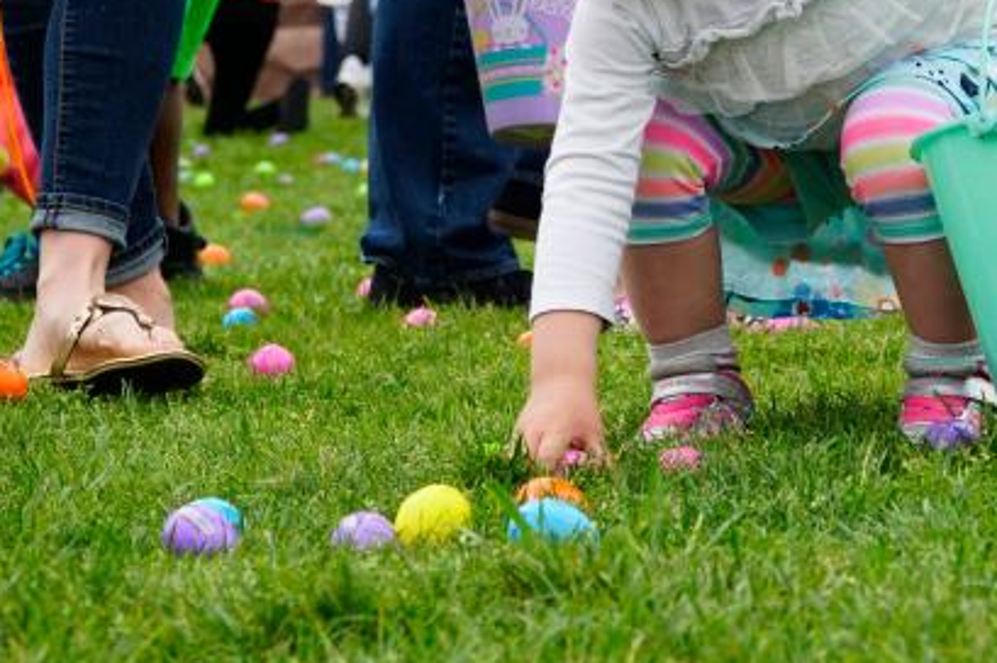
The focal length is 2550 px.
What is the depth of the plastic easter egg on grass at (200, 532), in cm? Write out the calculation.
Endpoints: (159, 532), (241, 531)
Physical size ~ 7.8 cm
Apparent size = sqrt((241 - 159)**2 + (532 - 531)**2) = 82 px
Distance = focal length * physical size / apparent size = 2550 * 7.8 / 82 = 242.6 cm
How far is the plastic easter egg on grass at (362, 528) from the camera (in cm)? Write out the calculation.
Endpoints: (330, 533), (395, 533)
Physical size ~ 6.2 cm
Apparent size = 395 - 330 = 65 px
Distance = focal length * physical size / apparent size = 2550 * 6.2 / 65 = 243.2 cm
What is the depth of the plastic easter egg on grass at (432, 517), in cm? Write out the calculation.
Endpoints: (393, 515), (472, 515)
Physical size ~ 7.6 cm
Apparent size = 472 - 393 = 79 px
Distance = focal length * physical size / apparent size = 2550 * 7.6 / 79 = 245.3 cm
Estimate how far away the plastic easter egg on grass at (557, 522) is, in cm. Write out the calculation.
Endpoints: (509, 519), (597, 529)
Physical size ~ 8.3 cm
Apparent size = sqrt((597 - 509)**2 + (529 - 519)**2) = 89 px
Distance = focal length * physical size / apparent size = 2550 * 8.3 / 89 = 237.8 cm
